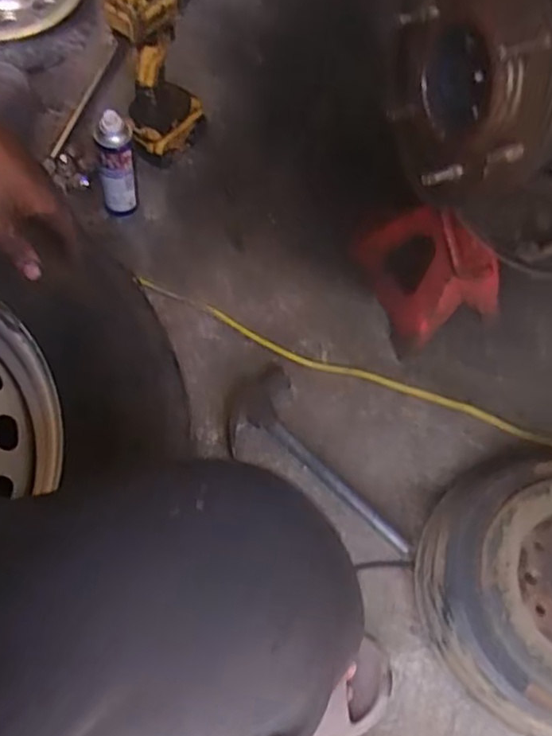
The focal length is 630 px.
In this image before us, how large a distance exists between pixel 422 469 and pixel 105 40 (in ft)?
2.885

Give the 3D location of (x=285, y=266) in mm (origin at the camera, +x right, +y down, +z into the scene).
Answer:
(7, -136, 909)

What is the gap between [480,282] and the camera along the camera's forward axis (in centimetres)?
81.7

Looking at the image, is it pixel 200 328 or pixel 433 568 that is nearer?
pixel 433 568

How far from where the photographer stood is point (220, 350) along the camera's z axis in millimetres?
863

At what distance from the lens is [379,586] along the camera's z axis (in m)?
0.764

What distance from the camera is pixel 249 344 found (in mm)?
879

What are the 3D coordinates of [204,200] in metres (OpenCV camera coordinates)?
(-0.111, -0.243, 0.959)

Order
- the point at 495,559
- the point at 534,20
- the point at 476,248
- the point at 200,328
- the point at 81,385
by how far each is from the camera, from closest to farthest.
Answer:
the point at 534,20
the point at 81,385
the point at 495,559
the point at 476,248
the point at 200,328

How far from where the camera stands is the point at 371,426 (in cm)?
85.9

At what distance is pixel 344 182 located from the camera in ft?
2.957

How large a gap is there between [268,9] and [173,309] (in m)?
0.559

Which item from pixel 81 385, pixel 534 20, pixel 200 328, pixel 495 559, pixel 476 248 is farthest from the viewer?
pixel 200 328

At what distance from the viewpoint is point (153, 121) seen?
0.928 metres

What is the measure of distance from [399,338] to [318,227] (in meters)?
0.188

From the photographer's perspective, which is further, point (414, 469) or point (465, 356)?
point (465, 356)

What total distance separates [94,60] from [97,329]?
0.679 metres

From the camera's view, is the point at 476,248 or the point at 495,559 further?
the point at 476,248

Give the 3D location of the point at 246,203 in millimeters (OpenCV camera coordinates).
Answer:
(-48, -235, 952)

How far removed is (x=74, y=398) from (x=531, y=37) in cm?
46.7

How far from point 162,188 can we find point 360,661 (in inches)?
28.12

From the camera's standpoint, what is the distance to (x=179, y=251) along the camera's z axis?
923 millimetres

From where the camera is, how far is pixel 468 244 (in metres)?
0.782
